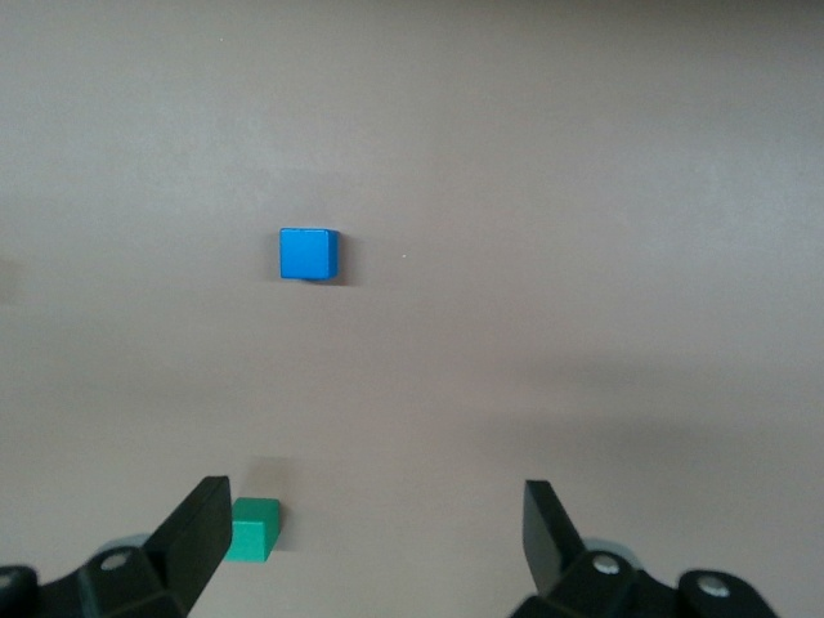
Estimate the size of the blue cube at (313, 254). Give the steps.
True size: about 5.7 cm
Endpoints: (280, 254), (337, 254)
Size in the image = 337 - 280 = 57 px
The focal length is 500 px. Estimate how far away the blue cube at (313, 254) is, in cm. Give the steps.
Depth = focal length * true size / size in the image = 500 * 5.7 / 57 = 50.0 cm
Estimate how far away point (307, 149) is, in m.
0.526
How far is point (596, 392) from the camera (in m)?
0.557
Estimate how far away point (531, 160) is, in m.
0.523
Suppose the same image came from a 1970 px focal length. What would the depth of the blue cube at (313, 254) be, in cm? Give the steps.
Depth = focal length * true size / size in the image = 1970 * 5.7 / 57 = 197.0 cm
